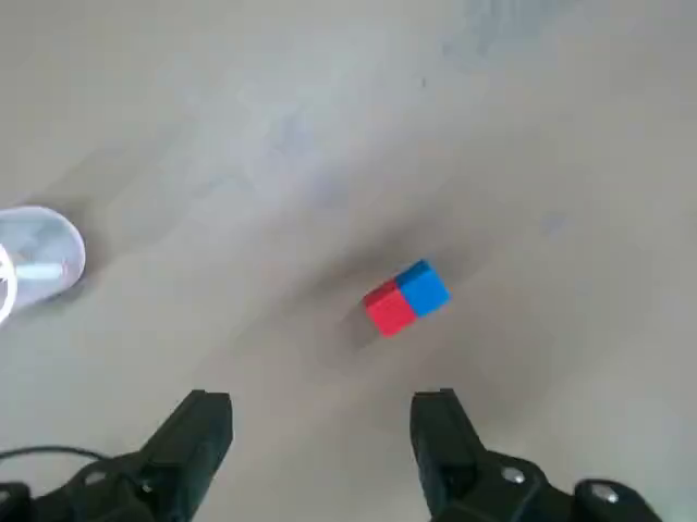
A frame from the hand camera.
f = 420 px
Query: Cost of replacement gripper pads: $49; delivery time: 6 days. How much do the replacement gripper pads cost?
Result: $49
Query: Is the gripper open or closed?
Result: The gripper is open.
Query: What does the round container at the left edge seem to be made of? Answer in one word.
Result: Plastic
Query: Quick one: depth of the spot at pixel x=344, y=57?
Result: About 36.2cm.
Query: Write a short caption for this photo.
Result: Gripper above two colored blocks
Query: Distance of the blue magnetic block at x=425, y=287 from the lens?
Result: Roughly 37.5cm.
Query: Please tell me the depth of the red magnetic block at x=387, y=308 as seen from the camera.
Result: Maybe 37.4cm.
